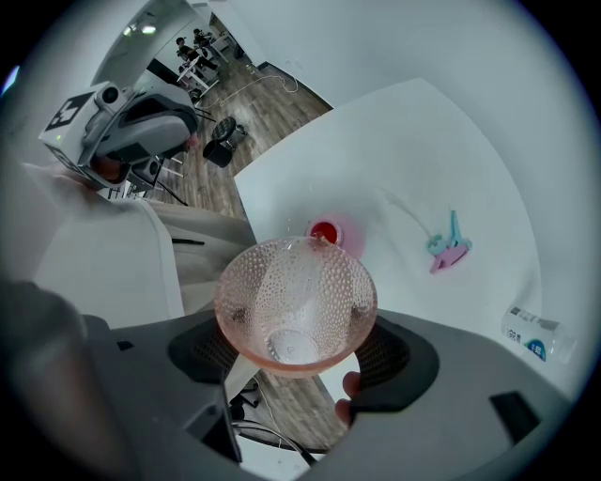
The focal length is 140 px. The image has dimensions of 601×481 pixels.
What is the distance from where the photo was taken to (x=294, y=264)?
94 millimetres

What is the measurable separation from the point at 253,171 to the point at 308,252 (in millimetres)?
308

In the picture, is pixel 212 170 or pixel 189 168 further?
pixel 189 168

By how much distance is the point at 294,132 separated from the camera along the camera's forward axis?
0.959 ft

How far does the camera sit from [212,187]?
1.53 m

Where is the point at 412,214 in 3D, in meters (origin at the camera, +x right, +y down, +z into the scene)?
(0.199, -0.041, 0.202)

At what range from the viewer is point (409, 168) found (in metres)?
0.20

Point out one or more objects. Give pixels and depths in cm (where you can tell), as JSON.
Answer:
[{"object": "small pink container", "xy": [325, 233], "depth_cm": 11.0}, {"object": "pink dimpled glass cup", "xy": [295, 305]}]

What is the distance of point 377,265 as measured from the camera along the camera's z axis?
22.0 centimetres

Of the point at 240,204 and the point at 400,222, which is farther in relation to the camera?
the point at 240,204

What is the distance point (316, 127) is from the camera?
0.27 meters

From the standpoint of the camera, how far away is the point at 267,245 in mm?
92

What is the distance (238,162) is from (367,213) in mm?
1626

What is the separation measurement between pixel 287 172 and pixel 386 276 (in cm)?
27.9

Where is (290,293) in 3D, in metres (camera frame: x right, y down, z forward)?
(-0.004, 0.037, 0.092)

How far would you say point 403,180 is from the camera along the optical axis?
209 millimetres

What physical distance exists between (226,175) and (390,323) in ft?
5.92

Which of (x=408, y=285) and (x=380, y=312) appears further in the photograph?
(x=408, y=285)
